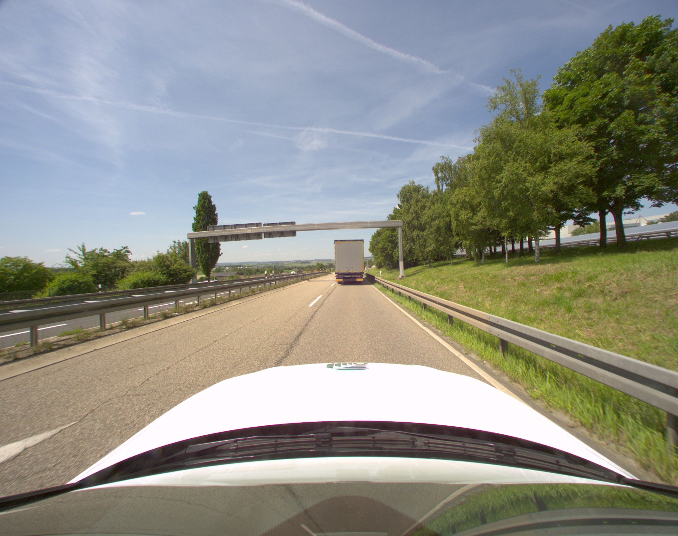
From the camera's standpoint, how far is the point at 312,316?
8.21 meters

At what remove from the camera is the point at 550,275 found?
10789 millimetres

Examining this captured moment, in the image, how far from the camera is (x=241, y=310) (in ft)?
32.0

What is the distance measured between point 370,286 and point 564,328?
14.1 m

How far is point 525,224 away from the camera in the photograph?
13.5 m

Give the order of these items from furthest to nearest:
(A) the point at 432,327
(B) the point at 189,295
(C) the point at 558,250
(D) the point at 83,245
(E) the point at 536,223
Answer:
(D) the point at 83,245 > (C) the point at 558,250 > (E) the point at 536,223 > (B) the point at 189,295 > (A) the point at 432,327

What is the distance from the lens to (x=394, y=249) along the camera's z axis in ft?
148

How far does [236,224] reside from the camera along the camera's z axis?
1218 inches

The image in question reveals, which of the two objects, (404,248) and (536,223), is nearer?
(536,223)

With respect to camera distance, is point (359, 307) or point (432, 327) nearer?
point (432, 327)

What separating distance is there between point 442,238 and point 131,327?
25.2 metres

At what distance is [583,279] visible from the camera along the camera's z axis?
8696mm

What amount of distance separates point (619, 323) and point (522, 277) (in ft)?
21.9

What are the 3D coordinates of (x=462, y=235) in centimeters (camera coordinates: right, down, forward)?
(941, -242, 2010)

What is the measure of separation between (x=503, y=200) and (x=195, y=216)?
3555 centimetres

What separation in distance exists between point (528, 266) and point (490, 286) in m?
3.12

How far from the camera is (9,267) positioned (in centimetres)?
2013

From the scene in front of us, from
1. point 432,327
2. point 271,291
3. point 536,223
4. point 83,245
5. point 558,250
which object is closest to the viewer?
point 432,327

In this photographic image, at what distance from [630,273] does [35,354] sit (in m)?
14.4

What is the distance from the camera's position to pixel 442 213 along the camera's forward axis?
1011 inches

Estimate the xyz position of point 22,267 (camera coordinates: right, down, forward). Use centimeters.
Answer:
(-2599, 11, 2050)

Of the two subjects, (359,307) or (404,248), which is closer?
(359,307)

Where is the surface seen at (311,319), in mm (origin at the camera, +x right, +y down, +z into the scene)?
(-996, 1592, 7792)
